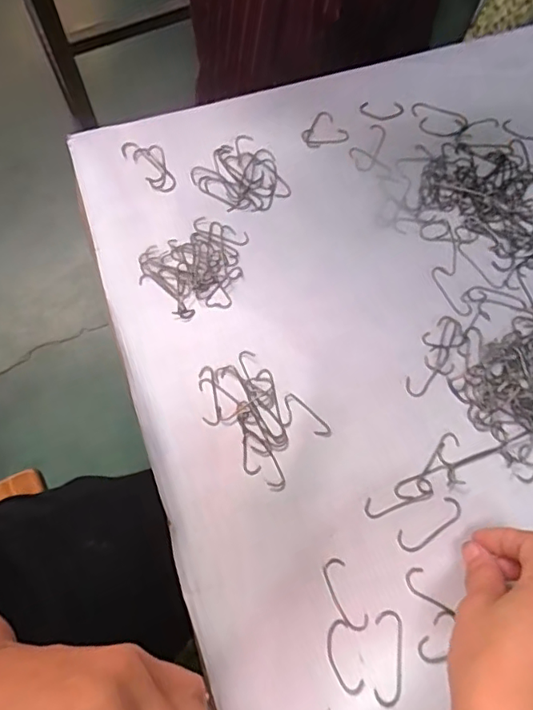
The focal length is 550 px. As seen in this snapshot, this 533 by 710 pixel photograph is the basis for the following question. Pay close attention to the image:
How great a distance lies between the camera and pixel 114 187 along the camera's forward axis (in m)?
0.417

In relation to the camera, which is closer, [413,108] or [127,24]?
[413,108]

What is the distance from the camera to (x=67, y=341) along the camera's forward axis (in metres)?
1.182

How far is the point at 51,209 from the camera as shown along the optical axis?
1.360 m

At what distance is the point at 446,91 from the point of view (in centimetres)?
45.8

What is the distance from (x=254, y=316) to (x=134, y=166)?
155mm

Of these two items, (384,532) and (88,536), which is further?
(88,536)

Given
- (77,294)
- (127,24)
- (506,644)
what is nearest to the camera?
(506,644)

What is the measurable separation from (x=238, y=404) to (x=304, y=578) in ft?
0.379

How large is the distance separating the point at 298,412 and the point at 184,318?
103mm

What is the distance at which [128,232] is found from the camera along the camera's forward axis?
403mm

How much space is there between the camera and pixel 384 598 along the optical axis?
33.1 centimetres

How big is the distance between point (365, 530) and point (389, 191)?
0.837 feet

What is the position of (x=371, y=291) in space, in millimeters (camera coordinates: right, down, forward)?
(77, -46, 397)

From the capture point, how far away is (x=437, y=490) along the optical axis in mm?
352

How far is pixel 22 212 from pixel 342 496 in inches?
50.79

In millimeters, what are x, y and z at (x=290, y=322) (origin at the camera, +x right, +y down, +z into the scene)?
(17, -23, 387)

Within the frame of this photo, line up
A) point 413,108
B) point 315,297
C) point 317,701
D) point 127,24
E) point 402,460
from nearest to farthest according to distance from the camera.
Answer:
point 317,701
point 402,460
point 315,297
point 413,108
point 127,24

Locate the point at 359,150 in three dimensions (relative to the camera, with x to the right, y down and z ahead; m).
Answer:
(0.075, -0.165, 0.441)

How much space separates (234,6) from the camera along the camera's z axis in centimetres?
45.2

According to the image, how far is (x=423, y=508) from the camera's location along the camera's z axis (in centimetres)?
34.9

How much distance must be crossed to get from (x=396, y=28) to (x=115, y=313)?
16.66 inches

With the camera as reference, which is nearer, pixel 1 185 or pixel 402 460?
pixel 402 460
